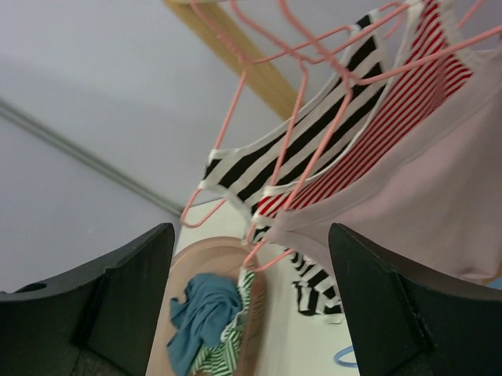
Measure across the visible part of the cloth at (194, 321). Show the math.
True span ≈ 23.2 cm
Edge pixels: (167, 349), (233, 283)
Span in the image = √((233 - 167)² + (349 - 283)²) = 93 px
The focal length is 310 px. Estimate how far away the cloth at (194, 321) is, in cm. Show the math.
Distance = focal length · true span / span in the image = 310 · 23.2 / 93 = 77.3 cm
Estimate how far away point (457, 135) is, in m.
0.263
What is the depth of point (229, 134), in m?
0.760
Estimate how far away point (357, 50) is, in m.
0.388
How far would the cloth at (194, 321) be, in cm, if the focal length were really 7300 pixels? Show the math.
Distance = focal length · true span / span in the image = 7300 · 23.2 / 93 = 1821.1 cm
